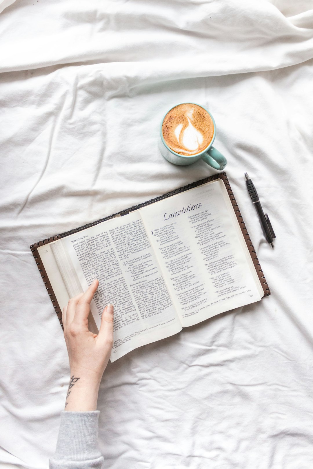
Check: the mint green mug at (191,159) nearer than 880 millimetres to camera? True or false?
true
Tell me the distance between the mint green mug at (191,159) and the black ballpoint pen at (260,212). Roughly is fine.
162 millimetres or so.
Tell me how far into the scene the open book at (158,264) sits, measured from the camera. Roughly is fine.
Around 736 millimetres.
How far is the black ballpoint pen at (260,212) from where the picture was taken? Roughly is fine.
The camera is 748 millimetres from the black ballpoint pen at (260,212).
